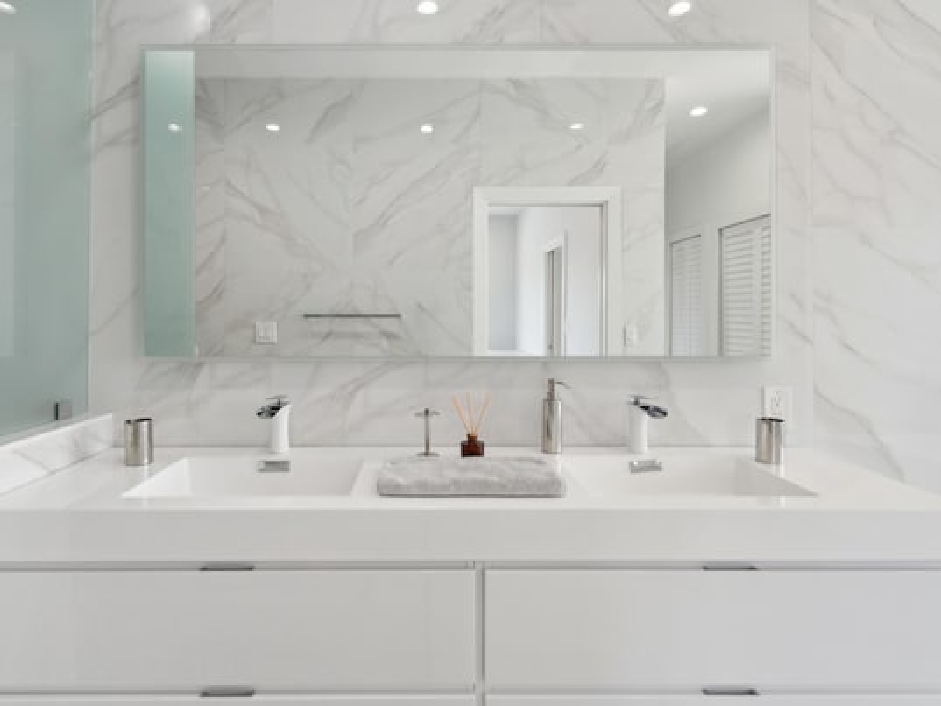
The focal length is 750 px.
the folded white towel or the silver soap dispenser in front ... folded white towel
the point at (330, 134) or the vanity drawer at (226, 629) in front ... vanity drawer at (226, 629)
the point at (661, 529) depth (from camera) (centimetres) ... 133
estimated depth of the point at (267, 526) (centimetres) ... 133
